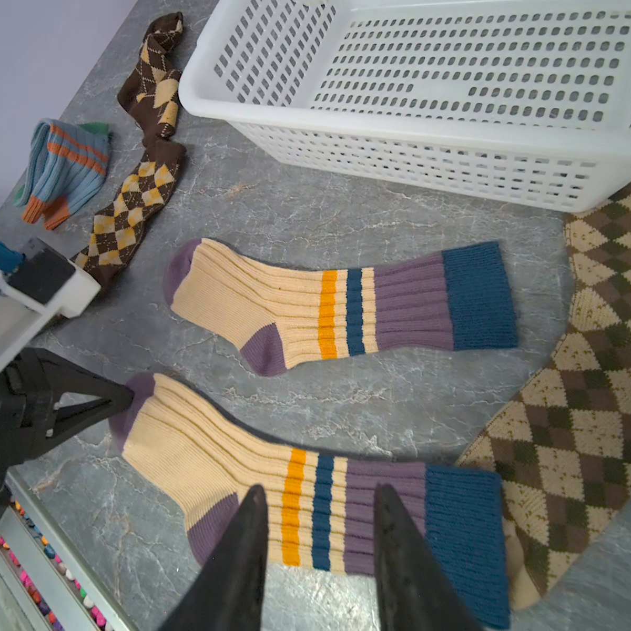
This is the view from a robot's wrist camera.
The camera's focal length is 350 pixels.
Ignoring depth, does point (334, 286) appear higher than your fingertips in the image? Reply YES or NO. YES
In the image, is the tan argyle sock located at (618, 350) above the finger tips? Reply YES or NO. YES
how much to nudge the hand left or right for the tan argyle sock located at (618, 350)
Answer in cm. right 17.8
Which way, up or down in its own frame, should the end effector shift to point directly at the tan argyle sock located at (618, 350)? down
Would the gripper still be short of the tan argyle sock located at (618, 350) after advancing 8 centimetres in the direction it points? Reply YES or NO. YES
